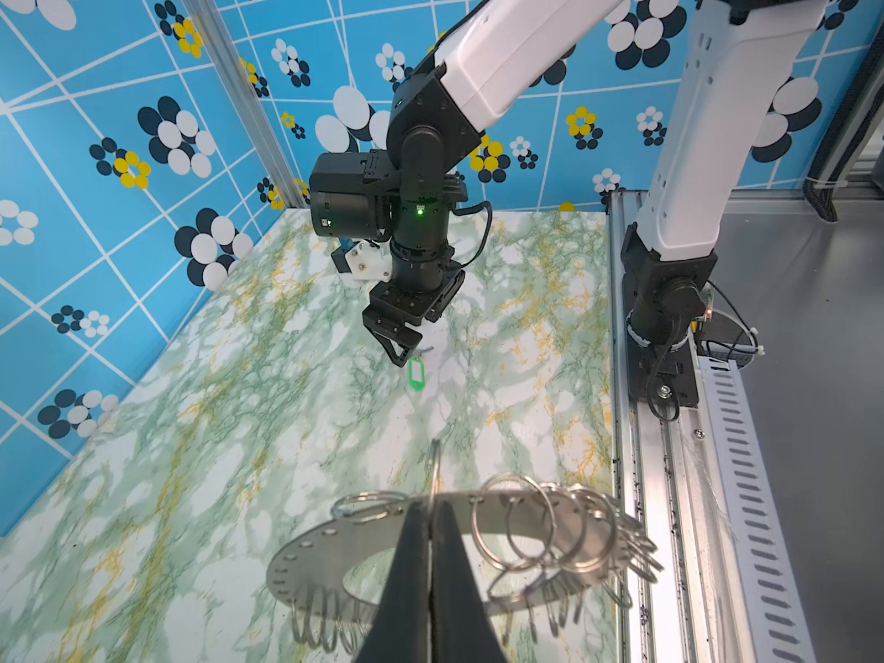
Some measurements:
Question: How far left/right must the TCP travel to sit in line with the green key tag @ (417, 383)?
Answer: left by 0.6 cm

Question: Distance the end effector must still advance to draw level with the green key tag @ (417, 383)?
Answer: approximately 35.0 cm

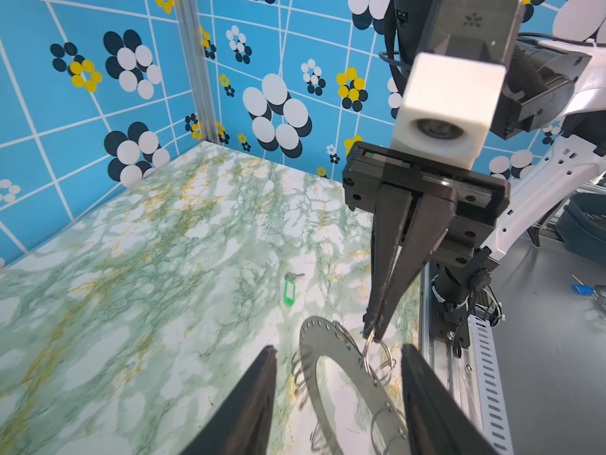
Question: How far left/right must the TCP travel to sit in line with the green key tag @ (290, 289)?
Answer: left by 8.3 cm

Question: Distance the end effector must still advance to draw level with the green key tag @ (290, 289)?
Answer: approximately 30.8 cm

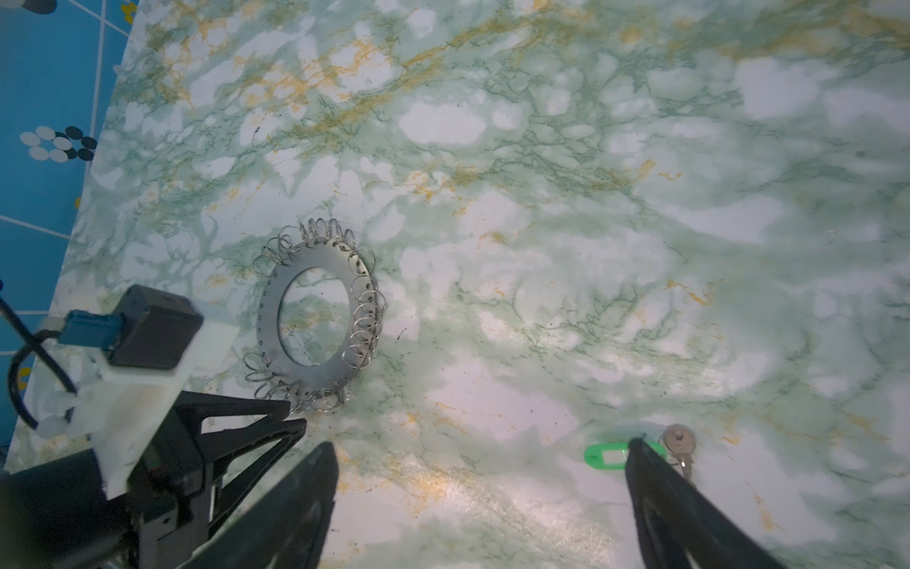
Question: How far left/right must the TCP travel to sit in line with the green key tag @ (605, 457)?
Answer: right by 8.2 cm

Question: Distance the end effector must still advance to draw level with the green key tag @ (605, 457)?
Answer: approximately 7.2 cm

